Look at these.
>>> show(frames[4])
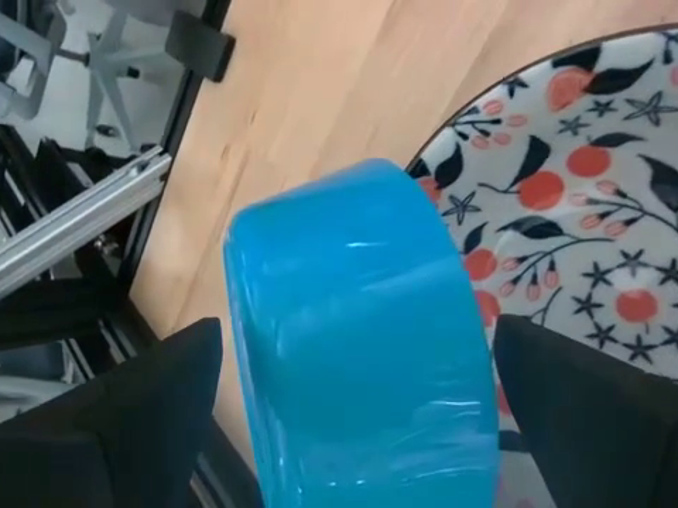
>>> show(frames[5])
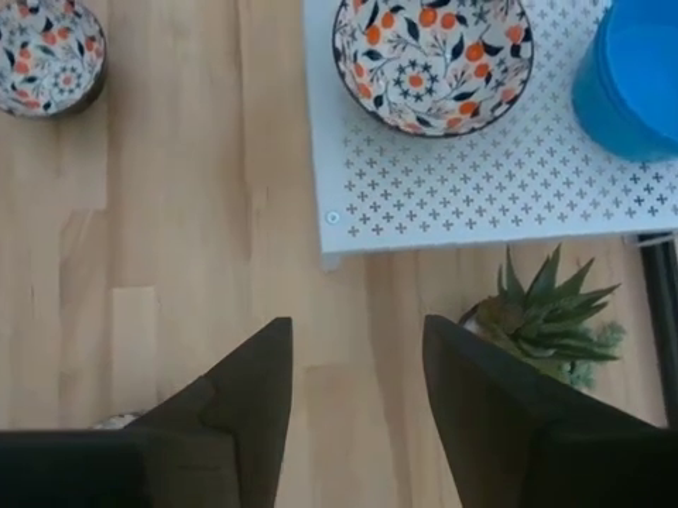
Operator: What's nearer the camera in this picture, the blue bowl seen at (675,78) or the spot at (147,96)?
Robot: The blue bowl seen at (675,78)
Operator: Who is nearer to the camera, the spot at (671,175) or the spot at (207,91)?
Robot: The spot at (671,175)
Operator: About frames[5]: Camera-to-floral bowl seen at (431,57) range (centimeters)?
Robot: 32.4 cm
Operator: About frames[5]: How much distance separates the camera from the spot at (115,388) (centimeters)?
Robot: 41.9 cm
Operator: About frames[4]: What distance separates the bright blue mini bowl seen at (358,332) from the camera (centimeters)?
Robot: 10.1 cm
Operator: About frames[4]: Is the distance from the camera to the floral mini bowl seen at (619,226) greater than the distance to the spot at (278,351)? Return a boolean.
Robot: True
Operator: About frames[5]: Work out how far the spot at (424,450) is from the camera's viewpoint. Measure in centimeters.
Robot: 42.7 cm
